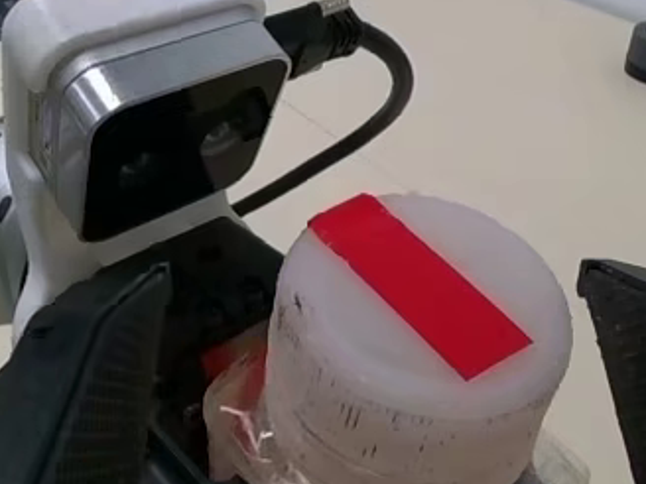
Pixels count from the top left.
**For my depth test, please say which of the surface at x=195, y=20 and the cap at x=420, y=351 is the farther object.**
The surface at x=195, y=20

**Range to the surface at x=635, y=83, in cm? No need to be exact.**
62 cm

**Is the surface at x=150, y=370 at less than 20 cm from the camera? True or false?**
True

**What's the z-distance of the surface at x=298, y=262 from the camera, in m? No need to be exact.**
0.10 m

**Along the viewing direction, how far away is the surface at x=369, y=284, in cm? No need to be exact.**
10 cm

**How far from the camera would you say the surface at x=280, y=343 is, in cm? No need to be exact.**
10 cm

